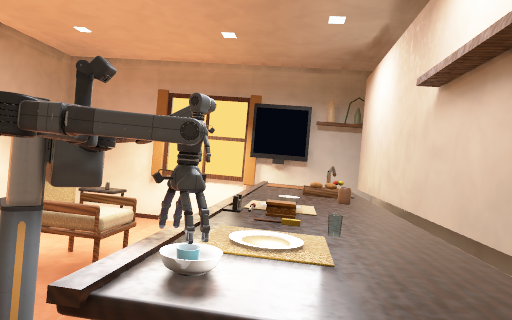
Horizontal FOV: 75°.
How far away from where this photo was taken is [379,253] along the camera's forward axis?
1.356 m

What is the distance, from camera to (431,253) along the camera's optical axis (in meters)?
1.434

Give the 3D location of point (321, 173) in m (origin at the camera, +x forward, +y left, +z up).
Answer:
(5.848, -1.142, -0.235)

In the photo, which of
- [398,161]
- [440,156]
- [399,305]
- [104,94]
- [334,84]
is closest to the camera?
[399,305]

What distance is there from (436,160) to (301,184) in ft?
12.215

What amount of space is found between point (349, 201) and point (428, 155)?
898mm

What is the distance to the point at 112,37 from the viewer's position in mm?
5177

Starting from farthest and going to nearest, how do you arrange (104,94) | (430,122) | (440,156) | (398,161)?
1. (104,94)
2. (398,161)
3. (430,122)
4. (440,156)

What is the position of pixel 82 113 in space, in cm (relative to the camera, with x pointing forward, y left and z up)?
(77.8, 40.3, 10.8)

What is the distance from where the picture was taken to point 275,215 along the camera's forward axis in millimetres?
2033

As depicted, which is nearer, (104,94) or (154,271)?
(154,271)

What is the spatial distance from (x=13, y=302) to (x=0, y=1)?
4.575 metres

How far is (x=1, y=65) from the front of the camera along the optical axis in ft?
16.409

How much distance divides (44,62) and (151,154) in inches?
93.74

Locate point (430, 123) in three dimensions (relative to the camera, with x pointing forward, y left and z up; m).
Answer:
(2.370, -1.233, 0.258)

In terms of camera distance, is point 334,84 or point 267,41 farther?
point 334,84

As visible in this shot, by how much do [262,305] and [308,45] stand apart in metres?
4.534

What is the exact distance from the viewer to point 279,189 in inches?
161.96

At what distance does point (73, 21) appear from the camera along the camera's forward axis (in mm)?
4645

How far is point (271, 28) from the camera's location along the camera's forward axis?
429.3cm

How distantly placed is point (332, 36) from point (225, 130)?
8.409 ft

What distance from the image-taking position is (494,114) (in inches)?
62.52

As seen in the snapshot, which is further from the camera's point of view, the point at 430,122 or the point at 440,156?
the point at 430,122
